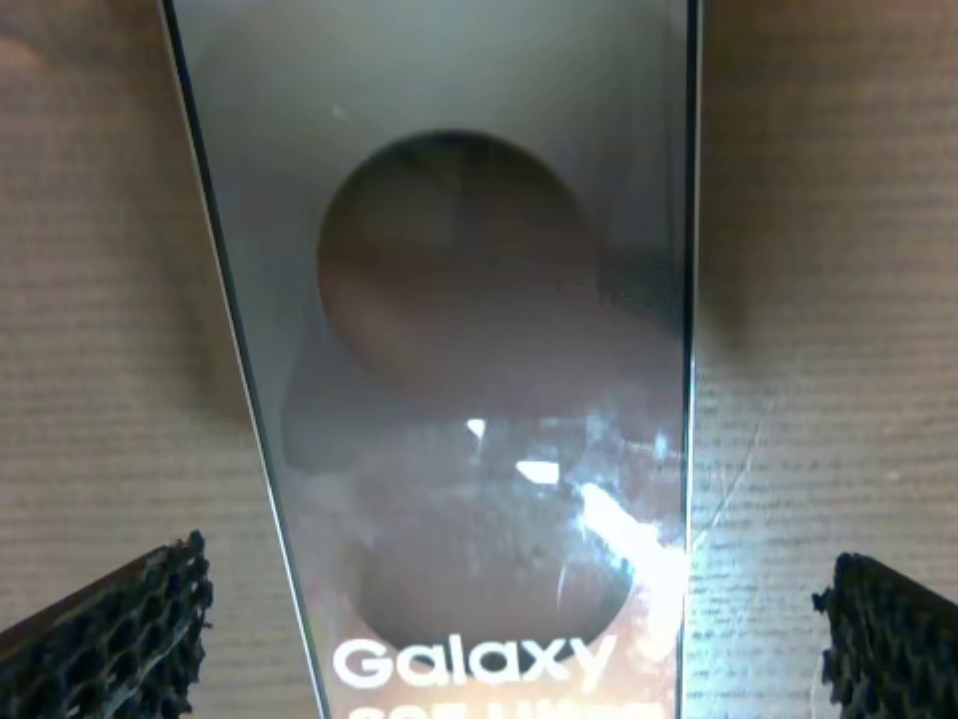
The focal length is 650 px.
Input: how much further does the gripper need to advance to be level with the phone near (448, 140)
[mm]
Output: 32 mm
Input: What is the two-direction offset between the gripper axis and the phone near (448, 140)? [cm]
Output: 1.2 cm left / 5.9 cm up
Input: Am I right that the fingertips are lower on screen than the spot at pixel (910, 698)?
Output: no
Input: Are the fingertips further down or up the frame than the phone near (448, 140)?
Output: down
